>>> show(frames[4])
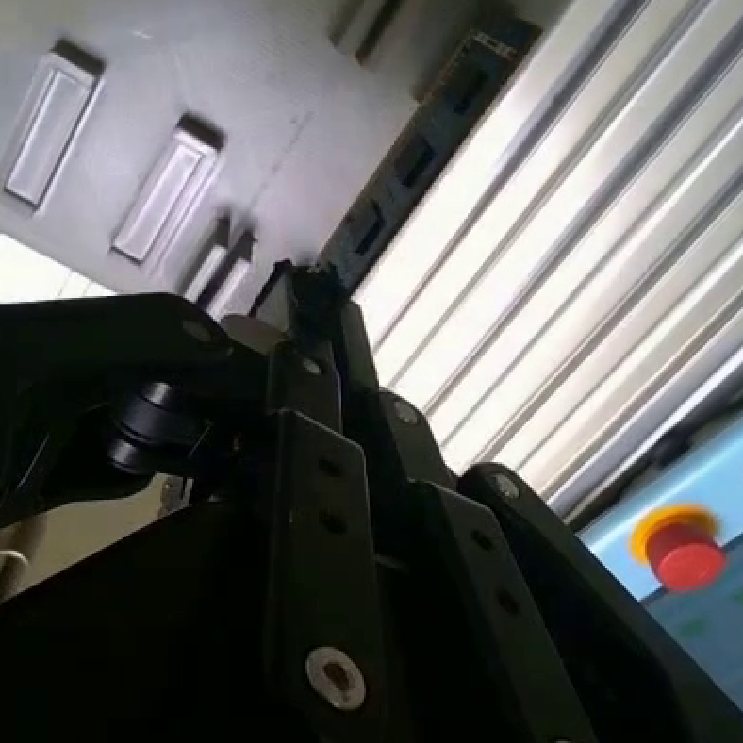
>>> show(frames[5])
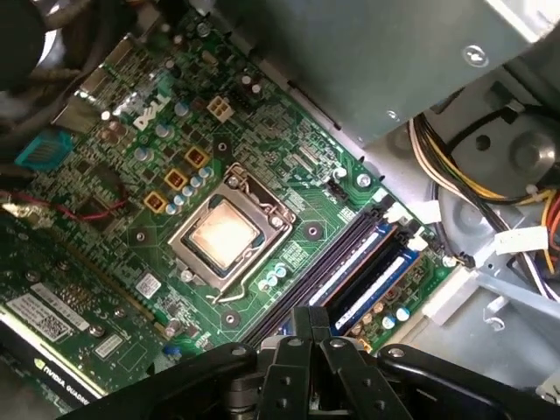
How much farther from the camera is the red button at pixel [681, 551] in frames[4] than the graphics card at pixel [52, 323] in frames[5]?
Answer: 6.1 in
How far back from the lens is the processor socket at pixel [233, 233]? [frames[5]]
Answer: ~8.2 in
